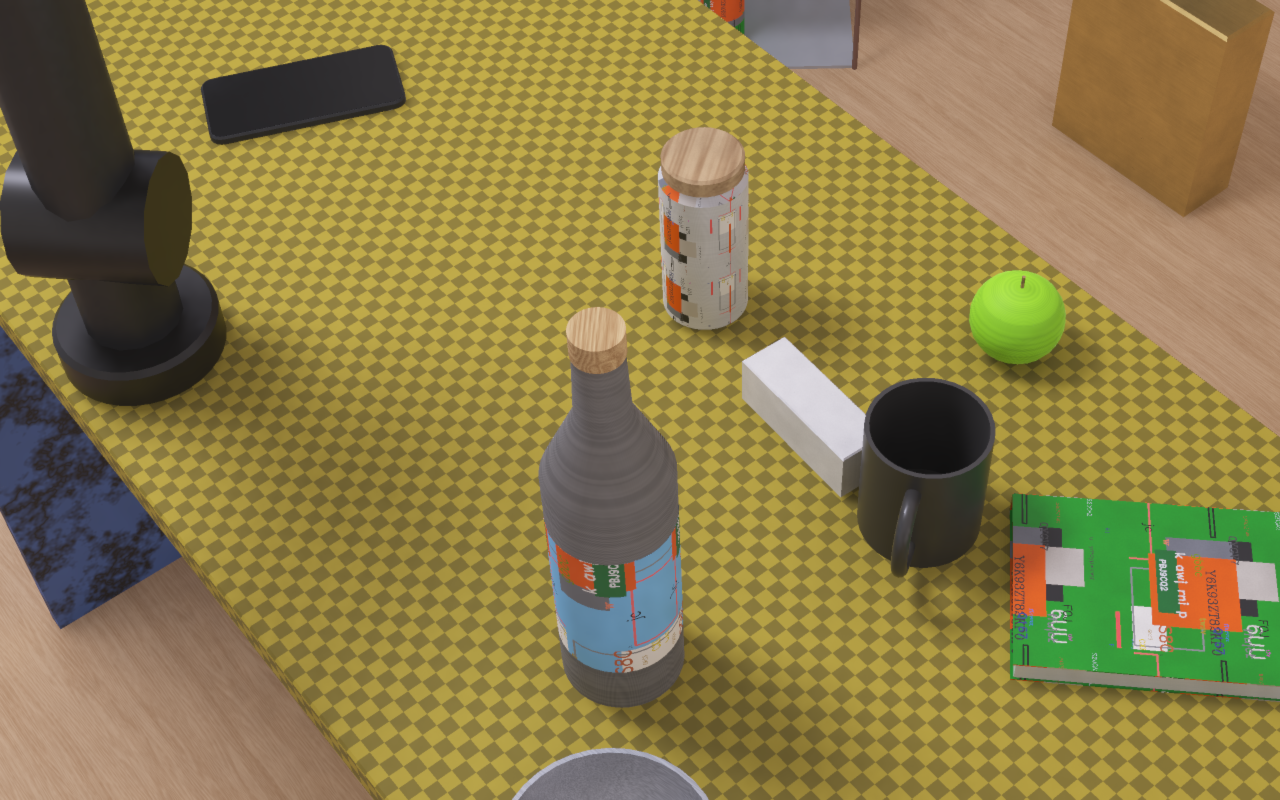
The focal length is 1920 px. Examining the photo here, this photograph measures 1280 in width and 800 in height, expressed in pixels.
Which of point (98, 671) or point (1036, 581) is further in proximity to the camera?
point (98, 671)

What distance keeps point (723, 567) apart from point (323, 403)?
1.017 feet

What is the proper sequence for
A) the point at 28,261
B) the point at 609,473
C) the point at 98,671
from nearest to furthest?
the point at 609,473 < the point at 28,261 < the point at 98,671

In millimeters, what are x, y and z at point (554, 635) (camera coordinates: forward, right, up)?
(1202, -54, -147)

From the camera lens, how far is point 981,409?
118.9 cm

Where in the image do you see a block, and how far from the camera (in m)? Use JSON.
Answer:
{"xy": [806, 412], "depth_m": 1.258}

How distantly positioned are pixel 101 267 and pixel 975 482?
0.57m

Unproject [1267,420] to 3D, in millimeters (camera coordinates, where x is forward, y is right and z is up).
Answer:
(2402, 785, -26)

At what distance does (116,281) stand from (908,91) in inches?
69.56

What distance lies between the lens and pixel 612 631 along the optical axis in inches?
43.39

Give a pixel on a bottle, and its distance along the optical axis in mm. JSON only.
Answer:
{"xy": [612, 528], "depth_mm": 1026}

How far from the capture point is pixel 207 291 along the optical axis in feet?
4.45

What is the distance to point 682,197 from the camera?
1.26m

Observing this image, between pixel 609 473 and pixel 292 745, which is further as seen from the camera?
pixel 292 745

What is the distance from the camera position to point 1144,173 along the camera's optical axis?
2650 millimetres

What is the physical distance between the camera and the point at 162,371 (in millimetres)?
1315

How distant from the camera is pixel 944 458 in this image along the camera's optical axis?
1.25 m

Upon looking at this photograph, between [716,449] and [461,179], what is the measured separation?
33.0cm

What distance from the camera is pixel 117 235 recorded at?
1227mm
